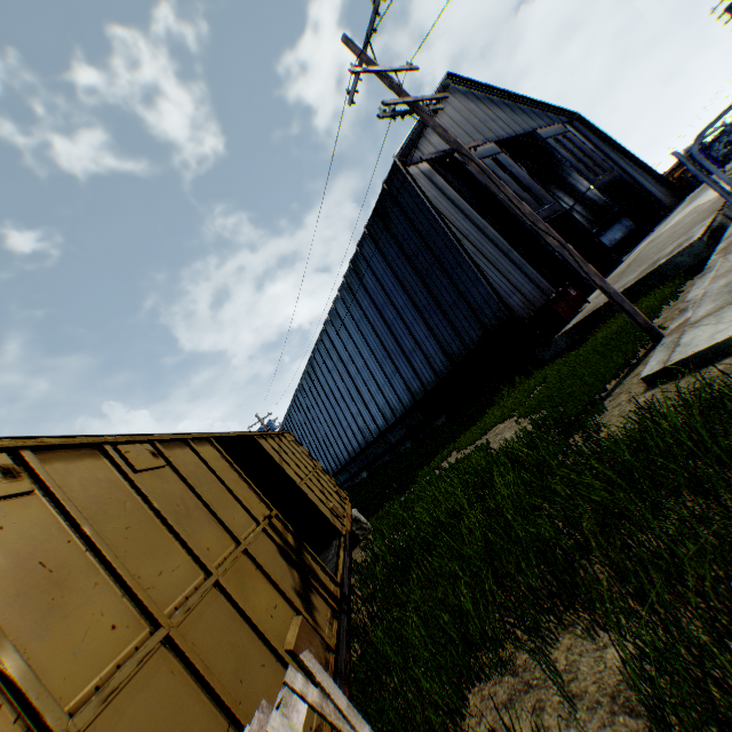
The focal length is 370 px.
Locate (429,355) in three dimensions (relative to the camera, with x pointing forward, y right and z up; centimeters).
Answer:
(1962, 340, 58)

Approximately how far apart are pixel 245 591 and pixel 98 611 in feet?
5.20

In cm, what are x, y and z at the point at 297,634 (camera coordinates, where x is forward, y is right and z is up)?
(354, -66, -259)

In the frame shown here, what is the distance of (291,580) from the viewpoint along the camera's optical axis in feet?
14.6

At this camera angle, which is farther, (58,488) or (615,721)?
(58,488)

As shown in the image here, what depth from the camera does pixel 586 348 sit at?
34.2 feet

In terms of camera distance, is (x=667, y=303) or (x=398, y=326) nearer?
(x=667, y=303)

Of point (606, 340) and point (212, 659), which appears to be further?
point (606, 340)

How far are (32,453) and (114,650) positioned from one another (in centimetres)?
147

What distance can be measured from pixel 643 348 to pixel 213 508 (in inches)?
316

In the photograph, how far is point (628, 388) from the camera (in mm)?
6156

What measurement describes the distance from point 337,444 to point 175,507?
102 feet

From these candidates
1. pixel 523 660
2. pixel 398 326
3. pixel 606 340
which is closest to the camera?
pixel 523 660

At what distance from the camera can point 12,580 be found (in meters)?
1.89

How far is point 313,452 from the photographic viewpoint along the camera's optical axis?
4053 cm

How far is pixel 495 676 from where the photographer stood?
116 inches

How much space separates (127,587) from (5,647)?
827 mm

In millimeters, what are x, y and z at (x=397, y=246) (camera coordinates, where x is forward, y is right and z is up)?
(19219, 1652, 6276)

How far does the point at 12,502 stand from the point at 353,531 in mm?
10103

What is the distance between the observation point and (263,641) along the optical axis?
3.14 metres

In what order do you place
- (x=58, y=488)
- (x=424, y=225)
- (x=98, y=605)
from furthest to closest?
1. (x=424, y=225)
2. (x=58, y=488)
3. (x=98, y=605)

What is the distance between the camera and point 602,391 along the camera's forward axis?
22.4 ft

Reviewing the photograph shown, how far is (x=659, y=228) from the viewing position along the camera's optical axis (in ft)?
72.6
